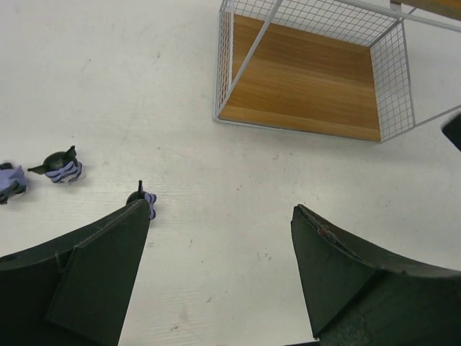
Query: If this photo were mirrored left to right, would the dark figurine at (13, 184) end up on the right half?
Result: yes
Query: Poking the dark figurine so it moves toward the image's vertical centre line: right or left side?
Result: left
